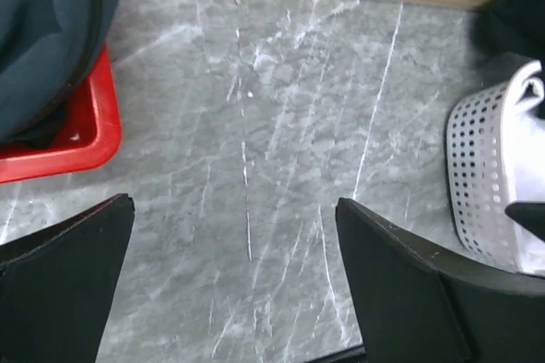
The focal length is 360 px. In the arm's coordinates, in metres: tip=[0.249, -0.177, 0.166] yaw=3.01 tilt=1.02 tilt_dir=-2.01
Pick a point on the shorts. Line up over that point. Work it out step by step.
Shorts: pixel (19, 31)
Where the gripper would land: (156, 194)
Error right in the picture ≈ -0.084 m
Error up in the picture ≈ 0.073 m
Picture right, in the arm's axes = (cos(yaw), sin(yaw)) = (cos(3.01), sin(3.01)) = (-0.991, 0.131)
Picture up, in the arm's axes = (-sin(yaw), cos(yaw)) = (-0.131, -0.991)
Move = error right · picture right + error up · picture up = -0.084 · (-0.991, 0.131) + 0.073 · (-0.131, -0.991) = (0.074, -0.083) m
Target = tip + move = (0.249, -0.177) + (0.074, -0.083) = (0.323, -0.260) m
Length of the move = √(0.074² + (-0.083)²) = 0.111 m
Lined up before moving (within 0.02 m)? 0.111 ≥ 0.02, so no
